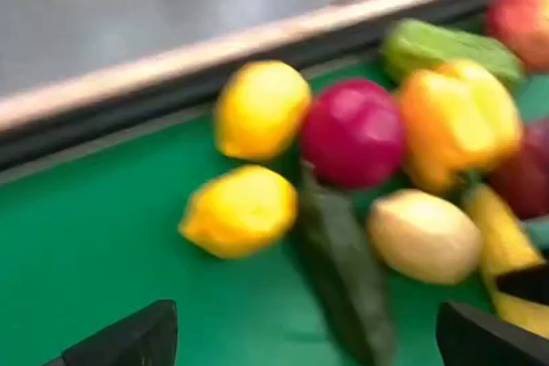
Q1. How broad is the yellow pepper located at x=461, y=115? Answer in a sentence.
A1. For the yellow pepper located at x=461, y=115, the width is 7.3 centimeters.

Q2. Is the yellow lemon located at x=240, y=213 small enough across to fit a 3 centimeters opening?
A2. No

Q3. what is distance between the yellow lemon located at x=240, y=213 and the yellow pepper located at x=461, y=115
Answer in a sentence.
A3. The actual distance between the yellow lemon located at x=240, y=213 and the yellow pepper located at x=461, y=115 is close to 15.3 centimeters.

